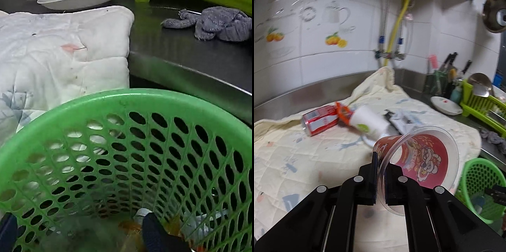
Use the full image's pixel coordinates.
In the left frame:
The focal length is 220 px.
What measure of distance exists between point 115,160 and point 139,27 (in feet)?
0.59

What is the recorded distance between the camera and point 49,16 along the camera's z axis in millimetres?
325

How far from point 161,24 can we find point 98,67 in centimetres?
11.9

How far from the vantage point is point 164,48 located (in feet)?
0.75

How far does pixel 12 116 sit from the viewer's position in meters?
0.19

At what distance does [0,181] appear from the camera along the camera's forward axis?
0.524ft

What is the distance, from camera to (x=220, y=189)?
8.51 inches

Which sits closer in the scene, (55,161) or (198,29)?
(55,161)

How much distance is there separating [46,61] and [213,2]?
320 millimetres

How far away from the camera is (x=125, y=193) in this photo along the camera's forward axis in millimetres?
312

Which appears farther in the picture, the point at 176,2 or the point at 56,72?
the point at 176,2

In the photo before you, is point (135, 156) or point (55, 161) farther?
point (135, 156)

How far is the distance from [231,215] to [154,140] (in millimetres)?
122

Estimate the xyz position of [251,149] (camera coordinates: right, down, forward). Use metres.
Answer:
(0.113, 0.015, 0.170)

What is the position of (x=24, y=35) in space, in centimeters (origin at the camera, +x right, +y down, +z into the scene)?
(-14.0, -14.0, 27.5)

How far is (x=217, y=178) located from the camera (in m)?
0.22

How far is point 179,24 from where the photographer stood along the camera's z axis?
0.26m
